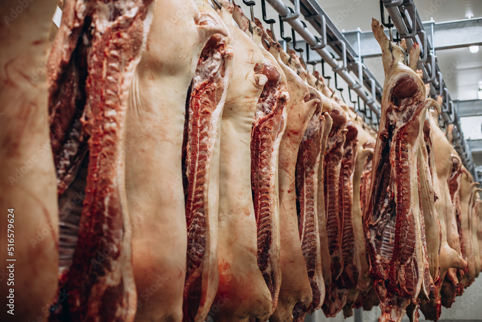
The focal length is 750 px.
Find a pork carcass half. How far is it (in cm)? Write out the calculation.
Pixel: (266, 161)
Endpoints: (261, 28), (271, 313)
Size in pixels = sqrt((271 - 261)^2 + (313 - 28)^2) = 285 px
Real size ≈ 147.0 cm
Distance from the camera = focal length * real size / size in pixels = 750 * 147.0 / 285 = 386.8 cm
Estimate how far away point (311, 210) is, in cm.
433.2
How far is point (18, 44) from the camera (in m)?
2.754
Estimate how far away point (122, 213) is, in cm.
275.7
